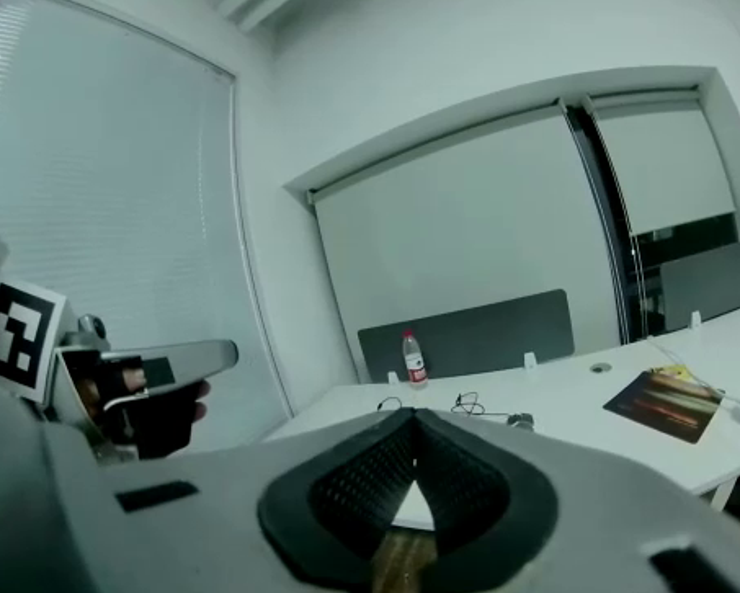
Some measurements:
Q: Guess how far pixel (216, 281) is from the lens.
A. 19.6 inches
B. 33.8 inches
A: B
Q: How far away from the viewer does pixel (489, 258) sit?
A. 60.9 inches
B. 35.0 inches
C. 20.1 inches
D. 11.6 inches
A: B
Q: Who is nearer to the camera, pixel (338, 242) or pixel (590, 419)?
A. pixel (590, 419)
B. pixel (338, 242)
A: A
